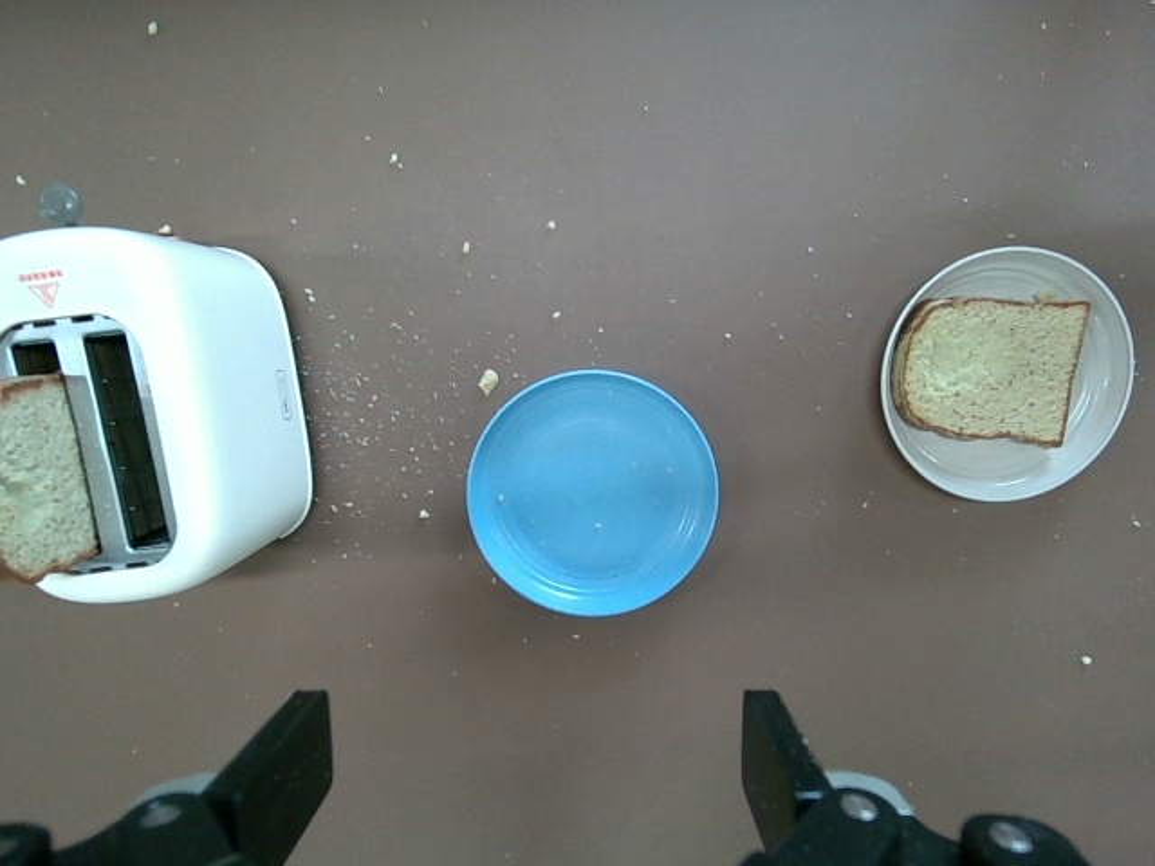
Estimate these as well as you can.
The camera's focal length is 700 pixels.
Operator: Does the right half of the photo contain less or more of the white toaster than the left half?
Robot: Less
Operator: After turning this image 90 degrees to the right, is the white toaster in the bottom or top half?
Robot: Top
